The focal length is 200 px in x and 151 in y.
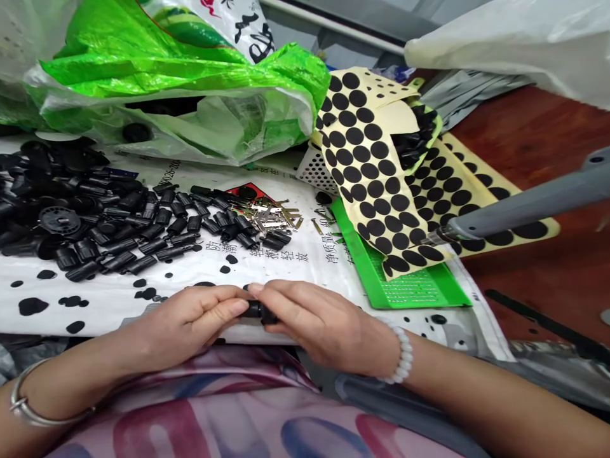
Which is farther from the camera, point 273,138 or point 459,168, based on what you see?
point 459,168

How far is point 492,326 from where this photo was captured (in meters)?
0.347

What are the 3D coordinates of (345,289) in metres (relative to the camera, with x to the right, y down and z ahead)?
(0.053, 0.115, 0.309)

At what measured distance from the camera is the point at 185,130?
0.877 feet

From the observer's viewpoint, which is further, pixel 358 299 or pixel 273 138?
pixel 358 299

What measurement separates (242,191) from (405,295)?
337 mm

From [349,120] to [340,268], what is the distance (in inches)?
13.05

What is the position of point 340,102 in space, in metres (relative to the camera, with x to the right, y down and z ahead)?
(0.055, -0.289, 0.364)

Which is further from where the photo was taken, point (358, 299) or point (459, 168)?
point (459, 168)

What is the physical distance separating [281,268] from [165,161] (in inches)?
12.76

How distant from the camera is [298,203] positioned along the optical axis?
392 millimetres

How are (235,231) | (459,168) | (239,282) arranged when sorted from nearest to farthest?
(239,282) → (235,231) → (459,168)

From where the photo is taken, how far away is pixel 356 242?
34.2cm

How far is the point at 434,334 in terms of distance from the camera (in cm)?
33.4

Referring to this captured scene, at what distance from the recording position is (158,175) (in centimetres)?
28.6

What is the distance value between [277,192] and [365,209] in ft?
0.531

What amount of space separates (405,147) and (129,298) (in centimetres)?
52.4

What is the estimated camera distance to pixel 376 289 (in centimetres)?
30.7

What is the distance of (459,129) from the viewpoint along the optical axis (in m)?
0.473

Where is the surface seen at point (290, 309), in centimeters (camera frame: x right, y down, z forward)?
(-1.2, 8.1, 15.2)

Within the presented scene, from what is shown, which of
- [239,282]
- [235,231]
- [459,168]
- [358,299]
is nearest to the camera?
[239,282]

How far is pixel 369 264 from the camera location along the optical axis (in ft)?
1.045

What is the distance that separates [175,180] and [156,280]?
0.731 ft
